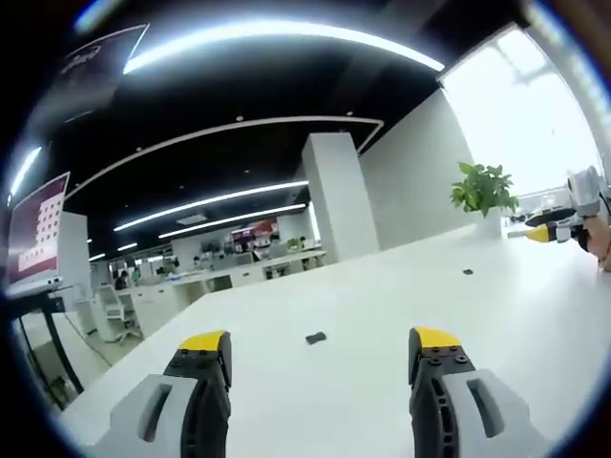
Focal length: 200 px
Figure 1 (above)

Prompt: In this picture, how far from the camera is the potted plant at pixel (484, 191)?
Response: 0.63 m.

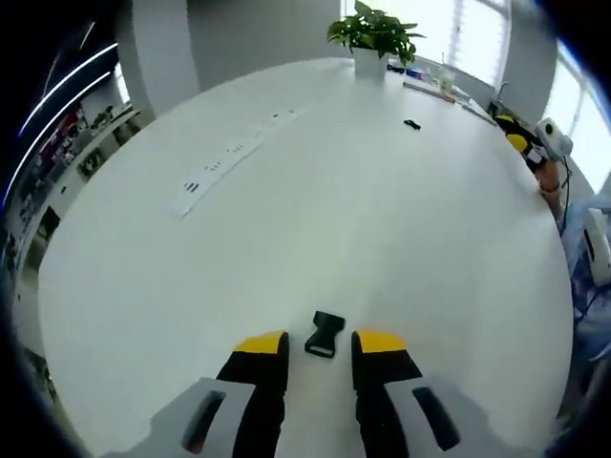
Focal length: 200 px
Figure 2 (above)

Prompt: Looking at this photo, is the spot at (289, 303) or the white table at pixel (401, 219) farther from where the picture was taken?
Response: The white table at pixel (401, 219).

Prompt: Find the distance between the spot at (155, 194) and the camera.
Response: 0.21 m.

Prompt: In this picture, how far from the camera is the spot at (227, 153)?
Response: 0.25 m.

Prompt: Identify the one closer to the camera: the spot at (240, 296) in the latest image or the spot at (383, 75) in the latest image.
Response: The spot at (240, 296) in the latest image.

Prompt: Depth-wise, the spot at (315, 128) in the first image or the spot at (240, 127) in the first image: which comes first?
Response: The spot at (240, 127) in the first image.

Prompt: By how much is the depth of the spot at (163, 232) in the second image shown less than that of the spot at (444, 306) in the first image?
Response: 0.10 m.

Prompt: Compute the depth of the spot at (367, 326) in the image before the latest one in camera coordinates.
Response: 0.30 m.

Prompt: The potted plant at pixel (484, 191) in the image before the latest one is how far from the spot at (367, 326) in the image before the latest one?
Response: 0.82 m.

